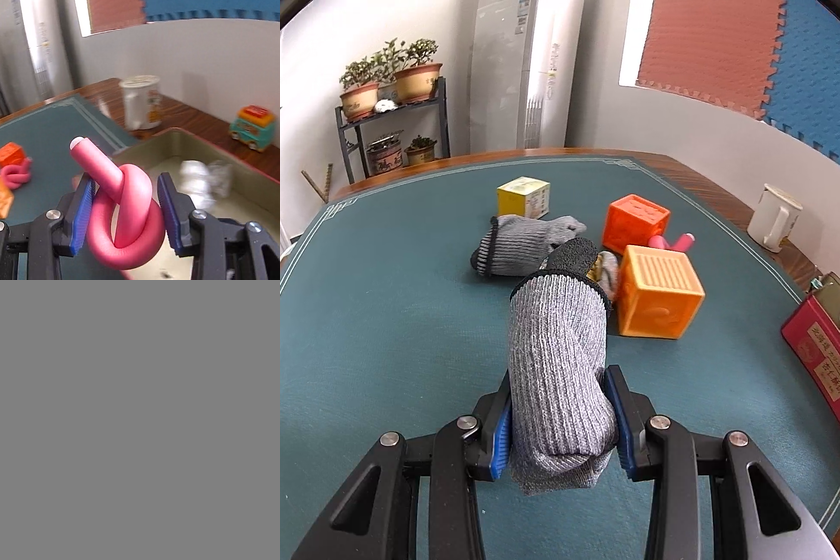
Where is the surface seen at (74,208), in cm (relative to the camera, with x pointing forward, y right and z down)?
(8.0, -2.9, 3.2)

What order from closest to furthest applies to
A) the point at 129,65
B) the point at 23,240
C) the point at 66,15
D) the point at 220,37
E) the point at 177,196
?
the point at 23,240
the point at 177,196
the point at 220,37
the point at 129,65
the point at 66,15

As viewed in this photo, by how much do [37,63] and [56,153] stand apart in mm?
1066

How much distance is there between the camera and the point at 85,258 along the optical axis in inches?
7.51

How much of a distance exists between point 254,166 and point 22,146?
0.516m

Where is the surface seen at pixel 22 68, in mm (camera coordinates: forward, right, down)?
(1165, -867, -526)

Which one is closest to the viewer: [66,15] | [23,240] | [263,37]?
[23,240]

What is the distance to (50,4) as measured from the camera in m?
1.057

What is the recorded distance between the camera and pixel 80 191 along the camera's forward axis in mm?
94

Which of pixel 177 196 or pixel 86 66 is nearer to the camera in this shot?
pixel 177 196

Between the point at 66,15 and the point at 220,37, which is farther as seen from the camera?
the point at 66,15

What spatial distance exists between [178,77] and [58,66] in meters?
1.141

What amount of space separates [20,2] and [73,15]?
16.09 inches

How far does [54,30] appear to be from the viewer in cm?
116.5

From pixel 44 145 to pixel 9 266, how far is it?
1.362ft

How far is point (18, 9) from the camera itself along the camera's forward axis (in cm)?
88.9

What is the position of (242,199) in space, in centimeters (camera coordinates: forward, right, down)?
(22.7, 14.1, 8.3)

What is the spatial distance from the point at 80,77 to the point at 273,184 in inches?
61.93

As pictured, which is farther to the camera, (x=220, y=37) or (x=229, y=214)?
(x=220, y=37)

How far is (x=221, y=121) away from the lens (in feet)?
1.347

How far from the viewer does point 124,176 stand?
10.8cm

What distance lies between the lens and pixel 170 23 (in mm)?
428

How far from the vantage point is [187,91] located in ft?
1.609
